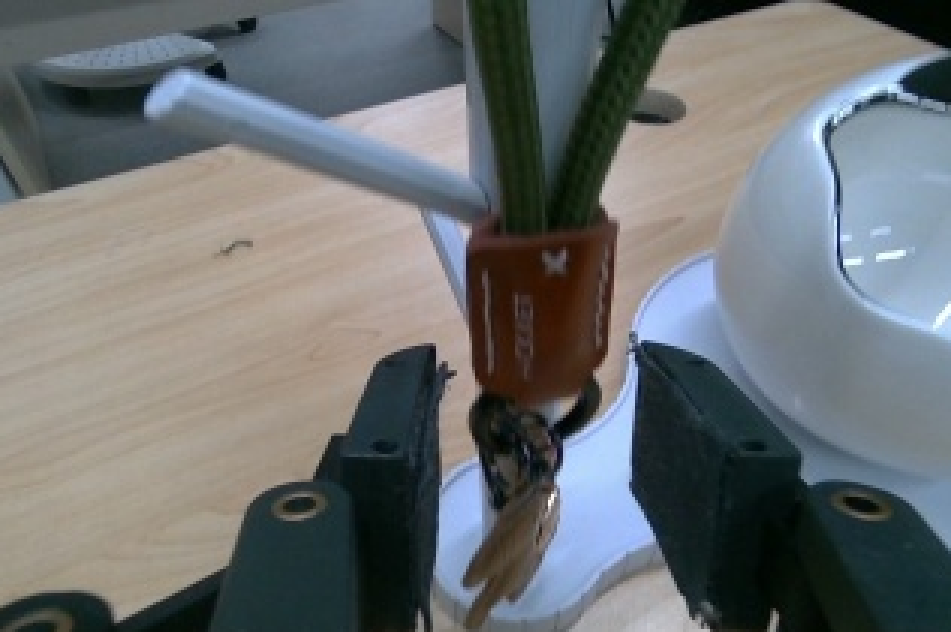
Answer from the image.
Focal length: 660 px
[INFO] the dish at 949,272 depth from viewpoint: 9.5 inches.
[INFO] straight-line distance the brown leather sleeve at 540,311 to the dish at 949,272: 8.4 inches.
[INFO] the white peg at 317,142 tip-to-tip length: 2.0 inches.
